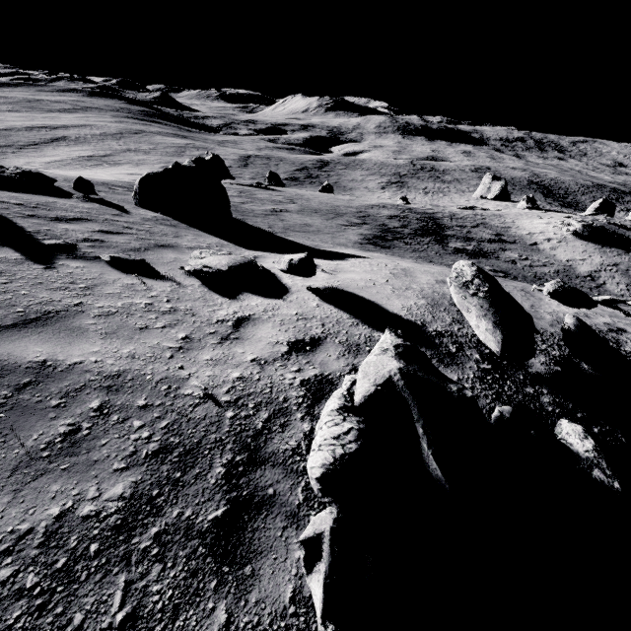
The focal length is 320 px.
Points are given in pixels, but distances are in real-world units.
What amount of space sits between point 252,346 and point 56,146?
9124 cm

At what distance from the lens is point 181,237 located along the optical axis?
27.7 feet

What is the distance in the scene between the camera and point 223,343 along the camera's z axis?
3922mm

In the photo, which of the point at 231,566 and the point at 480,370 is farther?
the point at 480,370

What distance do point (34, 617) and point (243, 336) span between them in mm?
2873

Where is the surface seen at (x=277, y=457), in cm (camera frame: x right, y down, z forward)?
(-31, 118, 261)

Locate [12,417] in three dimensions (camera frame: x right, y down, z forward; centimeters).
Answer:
(-234, 79, 243)

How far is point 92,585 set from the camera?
1753mm

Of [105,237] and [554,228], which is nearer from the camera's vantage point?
[105,237]

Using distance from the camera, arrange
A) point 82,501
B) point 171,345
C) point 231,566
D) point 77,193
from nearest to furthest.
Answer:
point 231,566 → point 82,501 → point 171,345 → point 77,193

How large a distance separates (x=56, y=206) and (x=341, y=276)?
288 inches

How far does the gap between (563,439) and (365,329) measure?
8.74 ft

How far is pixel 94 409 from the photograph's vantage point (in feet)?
8.72

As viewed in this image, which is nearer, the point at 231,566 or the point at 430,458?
the point at 231,566

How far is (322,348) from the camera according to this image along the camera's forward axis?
4.16 meters

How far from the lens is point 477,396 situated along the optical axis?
3.70 metres

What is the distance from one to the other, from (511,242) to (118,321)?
84.8ft

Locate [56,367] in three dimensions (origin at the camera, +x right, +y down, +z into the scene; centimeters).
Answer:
(-238, 48, 290)

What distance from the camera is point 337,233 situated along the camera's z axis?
15484mm

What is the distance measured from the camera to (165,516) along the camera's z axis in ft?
6.92

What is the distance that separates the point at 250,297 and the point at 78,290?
243cm

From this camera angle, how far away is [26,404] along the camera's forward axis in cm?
254

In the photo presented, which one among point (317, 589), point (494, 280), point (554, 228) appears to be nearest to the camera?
point (317, 589)
